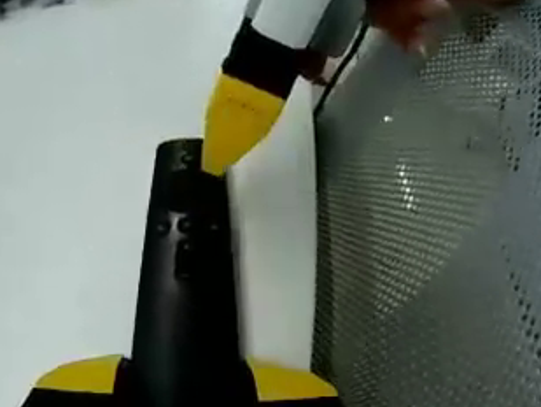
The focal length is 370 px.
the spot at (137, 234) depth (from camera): 17 centimeters.
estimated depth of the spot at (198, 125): 24 centimeters.
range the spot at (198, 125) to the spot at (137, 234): 10 centimeters.
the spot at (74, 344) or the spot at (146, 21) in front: The spot at (74, 344).
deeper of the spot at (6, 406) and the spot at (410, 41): The spot at (410, 41).
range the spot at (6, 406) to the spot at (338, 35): 19 centimeters.
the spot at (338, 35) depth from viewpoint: 13 centimeters.
